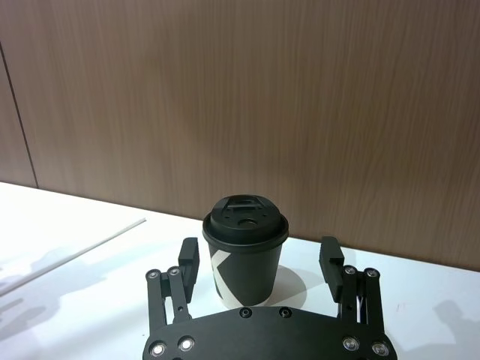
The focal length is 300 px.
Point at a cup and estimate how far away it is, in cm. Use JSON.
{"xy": [245, 229], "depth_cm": 27.5}
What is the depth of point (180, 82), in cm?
42.7
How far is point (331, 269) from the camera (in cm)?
15.5
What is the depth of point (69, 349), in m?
0.276
